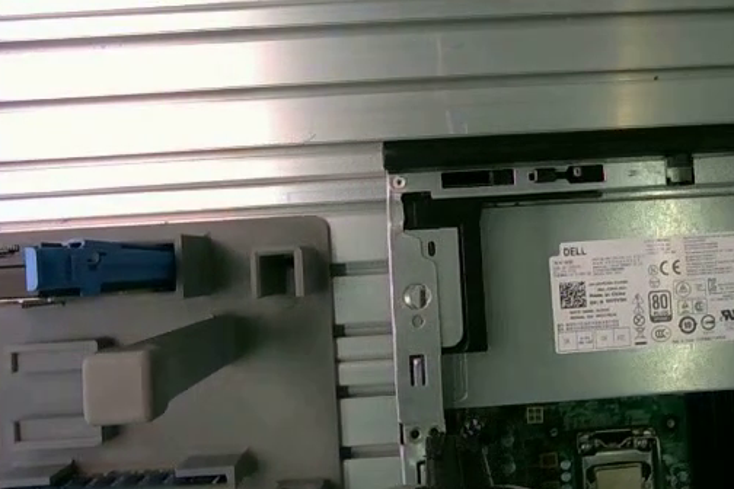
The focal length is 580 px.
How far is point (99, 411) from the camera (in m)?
0.229
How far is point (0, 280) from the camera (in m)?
0.220
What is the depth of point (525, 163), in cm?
21.3
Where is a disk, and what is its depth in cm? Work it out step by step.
Pixel: (92, 267)
Opposite edges: (98, 241), (100, 295)
Size in pixels = sqrt((100 - 98)^2 + (295 - 241)^2) = 54 px
True size ≈ 2.4 cm
Depth = focal length * true size / size in pixels = 580 * 2.4 / 54 = 25.8 cm
